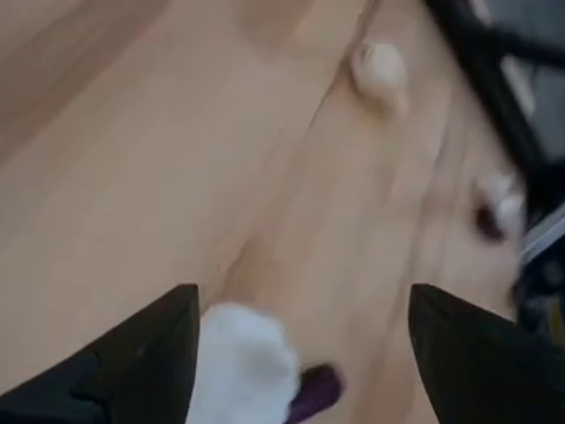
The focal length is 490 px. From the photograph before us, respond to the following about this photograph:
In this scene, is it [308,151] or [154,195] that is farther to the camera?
[308,151]

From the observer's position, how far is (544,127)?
65.1cm

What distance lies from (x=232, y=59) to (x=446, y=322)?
232 mm

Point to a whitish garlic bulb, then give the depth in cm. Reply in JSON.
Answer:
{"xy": [381, 74], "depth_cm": 36.4}

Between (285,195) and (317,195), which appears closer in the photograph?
(285,195)

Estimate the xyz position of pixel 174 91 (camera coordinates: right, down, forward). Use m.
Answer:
(-0.056, -0.062, 0.249)

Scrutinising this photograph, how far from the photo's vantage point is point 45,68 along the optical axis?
7.92 inches

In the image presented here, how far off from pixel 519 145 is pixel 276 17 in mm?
408

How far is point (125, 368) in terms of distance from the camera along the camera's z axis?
0.215ft

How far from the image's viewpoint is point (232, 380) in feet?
0.614

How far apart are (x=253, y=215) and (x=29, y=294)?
0.126 m

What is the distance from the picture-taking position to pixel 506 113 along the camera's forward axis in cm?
58.7

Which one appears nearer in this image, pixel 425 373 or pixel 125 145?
pixel 425 373

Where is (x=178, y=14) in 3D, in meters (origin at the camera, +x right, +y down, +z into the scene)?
(-0.056, -0.106, 0.262)

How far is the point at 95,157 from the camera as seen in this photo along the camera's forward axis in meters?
0.209

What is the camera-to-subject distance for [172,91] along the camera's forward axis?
248 millimetres

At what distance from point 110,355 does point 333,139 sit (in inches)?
11.44

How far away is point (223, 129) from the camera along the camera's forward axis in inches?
10.58
